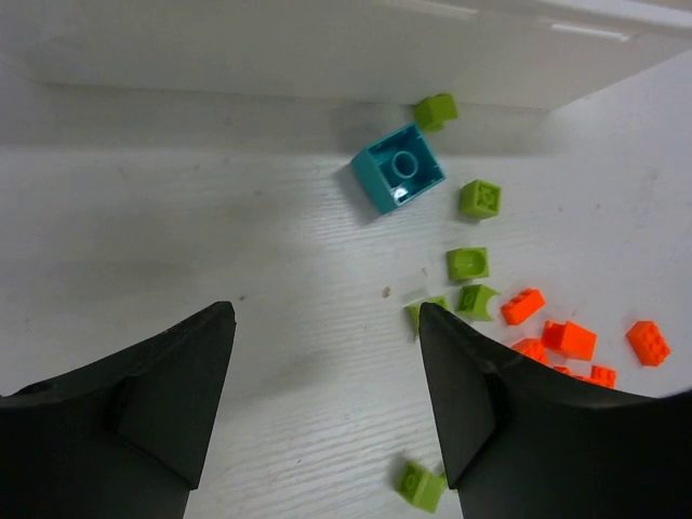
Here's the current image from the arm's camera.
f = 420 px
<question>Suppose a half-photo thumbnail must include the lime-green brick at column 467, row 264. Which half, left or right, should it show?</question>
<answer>right</answer>
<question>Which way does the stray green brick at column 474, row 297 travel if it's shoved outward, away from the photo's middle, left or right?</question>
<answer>right</answer>
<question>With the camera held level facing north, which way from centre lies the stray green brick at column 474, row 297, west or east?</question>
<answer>east</answer>
